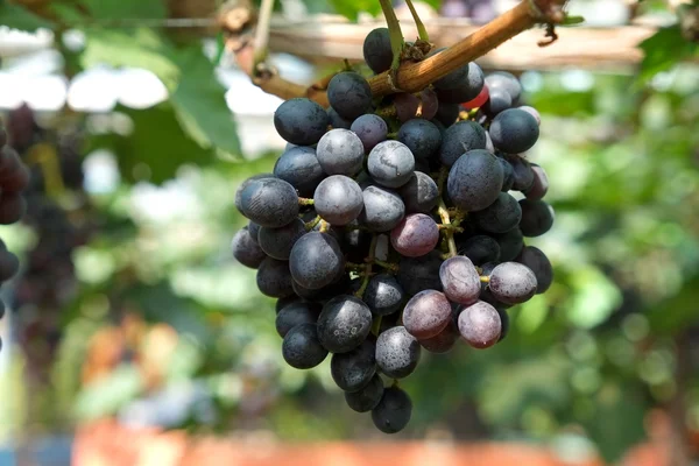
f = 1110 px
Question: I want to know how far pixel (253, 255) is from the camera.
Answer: 43.3 centimeters

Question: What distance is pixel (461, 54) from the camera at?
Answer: 37.1 centimeters

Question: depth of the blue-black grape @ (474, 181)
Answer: 38.7 centimeters

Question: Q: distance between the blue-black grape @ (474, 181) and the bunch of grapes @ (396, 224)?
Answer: 3.2 centimeters

